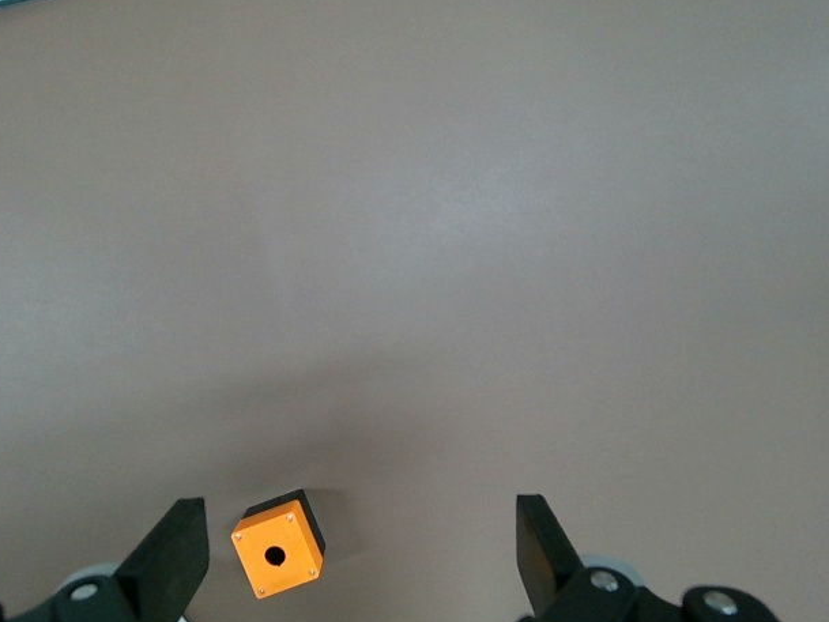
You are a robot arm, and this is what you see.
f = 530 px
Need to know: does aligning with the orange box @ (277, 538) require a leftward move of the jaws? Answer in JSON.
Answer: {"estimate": true}
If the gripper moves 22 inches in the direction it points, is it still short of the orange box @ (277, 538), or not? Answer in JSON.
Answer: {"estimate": false}
